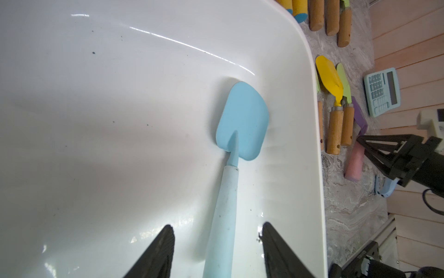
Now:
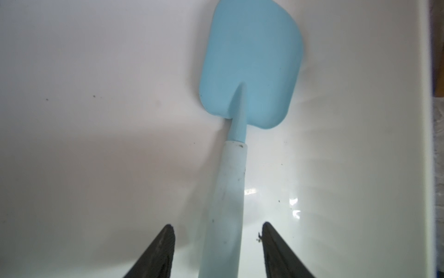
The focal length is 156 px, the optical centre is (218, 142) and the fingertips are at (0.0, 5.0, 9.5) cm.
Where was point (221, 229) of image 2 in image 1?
[225, 222]
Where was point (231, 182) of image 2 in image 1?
[231, 191]
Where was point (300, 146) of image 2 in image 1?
[264, 174]
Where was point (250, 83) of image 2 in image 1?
[240, 132]
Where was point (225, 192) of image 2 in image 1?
[228, 197]
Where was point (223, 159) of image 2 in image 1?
[226, 177]
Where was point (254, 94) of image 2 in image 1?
[243, 139]
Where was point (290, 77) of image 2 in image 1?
[262, 131]
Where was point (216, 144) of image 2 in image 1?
[219, 167]
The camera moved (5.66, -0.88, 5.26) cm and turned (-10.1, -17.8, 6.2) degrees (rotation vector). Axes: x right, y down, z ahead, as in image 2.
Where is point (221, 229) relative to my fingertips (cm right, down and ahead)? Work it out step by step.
In image 1: (225, 222)
Lens distortion: small
With the camera's turn undone = (225, 222) rotated by (10.1, 17.8, -6.2) degrees = (281, 190)
Disparity in x = 281 - 221 = 60 px
Pixels from centre = 281 - 218 = 63 px
Depth = (focal length * move right - pixels from centre * move ahead) / disparity = (156 * 5.66 - 63 * 5.26) / 60 = (882.96 - 331.38) / 60 = 551.58 / 60 = 9.2 cm
Right of the camera ≈ 0.2 cm
Down from the camera ≈ 4.8 cm
Offset = (right, down, depth) - fingertips = (0.2, 4.8, 9.2) - (0.0, 5.0, 9.5) = (0.2, -0.2, -0.3) cm
Between the fingers? yes
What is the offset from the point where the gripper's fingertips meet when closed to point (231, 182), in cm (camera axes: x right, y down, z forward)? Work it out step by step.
In image 1: (231, 191)
Lens distortion: small
With the camera's turn undone = (231, 191) rotated by (10.1, 17.8, -6.2) degrees = (285, 160)
Disparity in x = 285 - 231 = 54 px
Pixels from centre = 285 - 218 = 67 px
Depth = (focal length * move right - pixels from centre * move ahead) / disparity = (156 * 5.66 - 67 * 5.26) / 54 = (882.96 - 352.42) / 54 = 530.54 / 54 = 9.8 cm
Right of the camera = (x - centre x) * depth / focal length = (231 - 218) * 9.8 / 156 = 0.8 cm
Down from the camera = (y - centre y) * depth / focal length = (182 - 142) * 9.8 / 156 = 2.5 cm
Offset = (right, down, depth) - fingertips = (0.8, 2.5, 9.8) - (0.0, 5.0, 9.5) = (0.8, -2.5, 0.3) cm
Between the fingers? no
